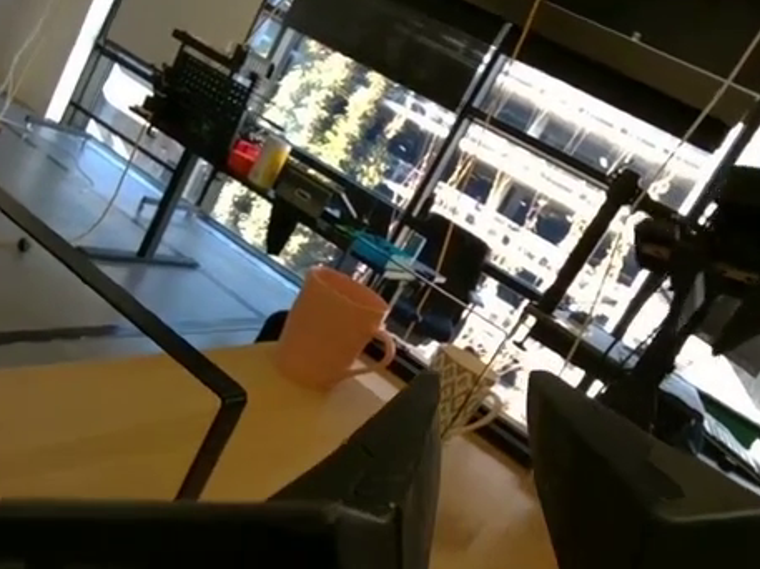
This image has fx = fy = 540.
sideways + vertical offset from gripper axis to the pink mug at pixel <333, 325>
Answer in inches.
left 4.1 inches, then down 5.6 inches
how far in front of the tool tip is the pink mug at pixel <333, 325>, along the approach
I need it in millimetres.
~373 millimetres
